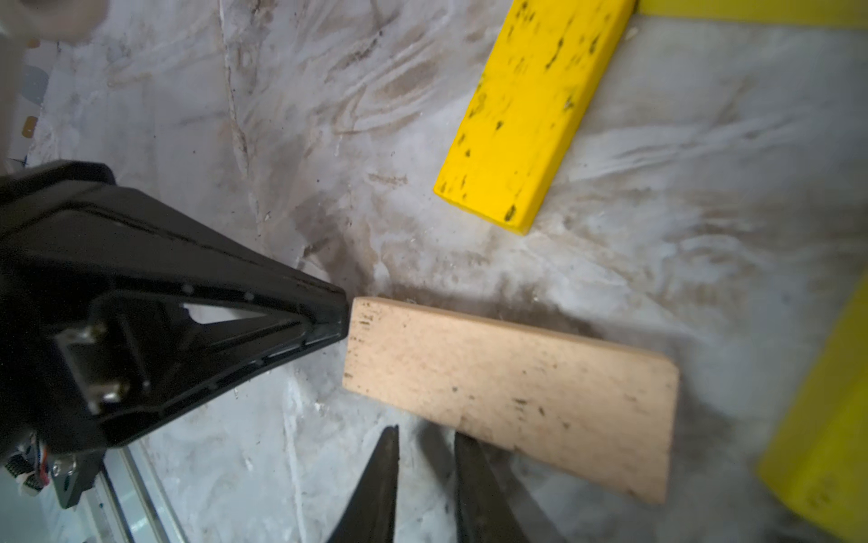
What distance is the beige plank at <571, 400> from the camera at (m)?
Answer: 0.072m.
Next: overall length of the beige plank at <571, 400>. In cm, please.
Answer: It comes to about 8.7cm.
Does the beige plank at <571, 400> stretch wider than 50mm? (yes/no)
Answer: no
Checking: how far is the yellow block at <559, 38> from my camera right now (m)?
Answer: Roughly 0.080m.
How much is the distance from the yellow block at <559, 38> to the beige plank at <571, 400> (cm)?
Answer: About 8.6cm, straight-line.
